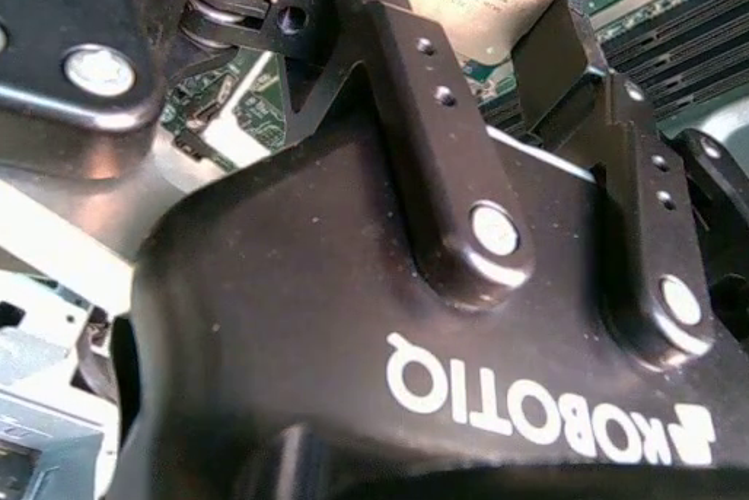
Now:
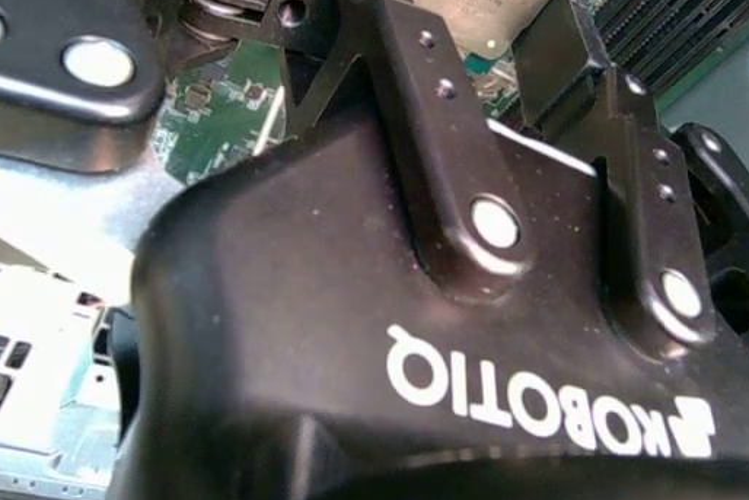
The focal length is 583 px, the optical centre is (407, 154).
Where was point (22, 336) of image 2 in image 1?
out of view
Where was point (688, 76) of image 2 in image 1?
hidden
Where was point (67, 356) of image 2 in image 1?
out of view
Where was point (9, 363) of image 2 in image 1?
out of view
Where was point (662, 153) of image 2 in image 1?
on the gripper
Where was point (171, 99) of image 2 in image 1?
out of view
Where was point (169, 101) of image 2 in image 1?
out of view
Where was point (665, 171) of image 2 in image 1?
on the gripper
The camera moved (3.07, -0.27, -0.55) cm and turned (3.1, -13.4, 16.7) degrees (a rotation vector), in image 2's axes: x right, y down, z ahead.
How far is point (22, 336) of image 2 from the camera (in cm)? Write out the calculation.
Same point in image 1: out of view, so can't triangulate
Estimated depth ≈ 22.5 cm
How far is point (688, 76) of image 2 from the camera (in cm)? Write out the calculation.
Same point in image 1: hidden, so can't triangulate
Estimated depth ≈ 18.6 cm
